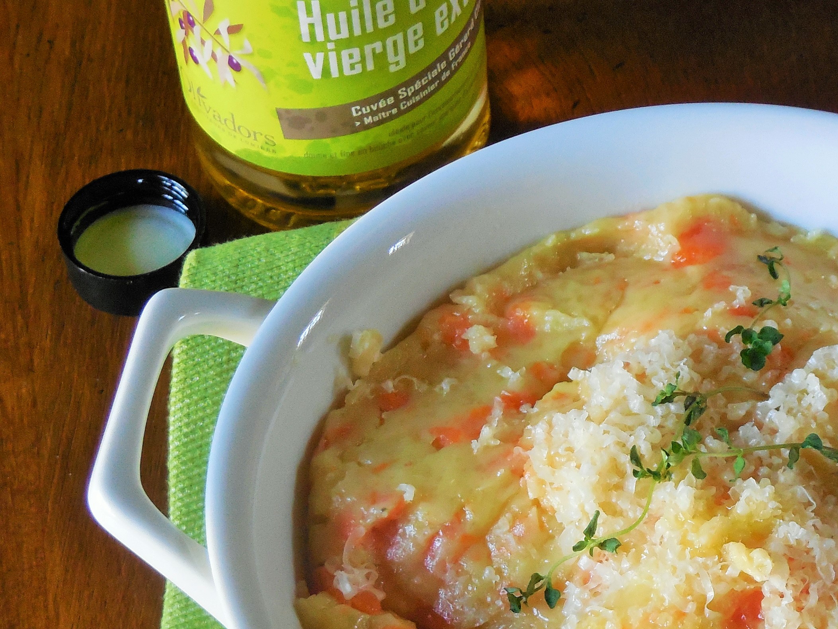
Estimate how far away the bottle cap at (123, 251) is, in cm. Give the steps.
Endpoints: (57, 234), (205, 234)
Real size ≈ 3.3 cm
Size in pixels = 205 − 57 = 148 px
Focal length ≈ 2660 px
Distance = focal length × real size / size in pixels = 2660 × 3.3 / 148 = 59.3 cm
